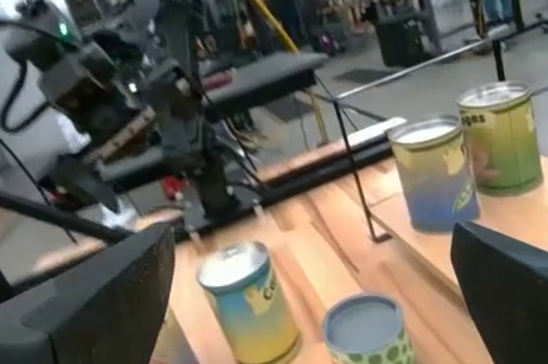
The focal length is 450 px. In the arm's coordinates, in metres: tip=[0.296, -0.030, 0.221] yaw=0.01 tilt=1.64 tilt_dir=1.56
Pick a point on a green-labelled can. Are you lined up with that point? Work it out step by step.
Green-labelled can: at (366, 336)
Where the gripper would land, going straight down: below the image
Offset right in the image: about 0.000 m
Offset up in the image: about 0.183 m
Image right, in the arm's axes = (cos(yaw), sin(yaw)) = (cos(0.01), sin(0.01)) = (1.000, 0.010)
Image up, in the arm's axes = (-sin(yaw), cos(yaw)) = (-0.010, 1.000)
Move = offset right * image right + offset up * image up = 0.000 * (1.000, 0.010) + 0.183 * (-0.010, 1.000) = (-0.002, 0.183) m
Goal = tip + move = (0.296, -0.030) + (-0.002, 0.183) = (0.294, 0.153) m
Length of the move = sqrt((-0.002)^2 + 0.183^2) = 0.183 m
Lined up (within 0.02 m)? 0.183 >= 0.02, so no
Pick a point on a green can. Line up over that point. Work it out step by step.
Green can: at (495, 103)
Where the gripper would land, going straight down: below the image
Offset right in the image: about 0.177 m
Offset up in the image: about 0.319 m
Image right, in the arm's axes = (cos(yaw), sin(yaw)) = (cos(0.01), sin(0.01)) = (1.000, 0.010)
Image up, in the arm's axes = (-sin(yaw), cos(yaw)) = (-0.010, 1.000)
Move = offset right * image right + offset up * image up = 0.177 * (1.000, 0.010) + 0.319 * (-0.010, 1.000) = (0.174, 0.321) m
Goal = tip + move = (0.296, -0.030) + (0.174, 0.321) = (0.470, 0.291) m
Length of the move = sqrt(0.174^2 + 0.321^2) = 0.365 m
Lined up already (within 0.02 m)? 0.365 >= 0.02, so no
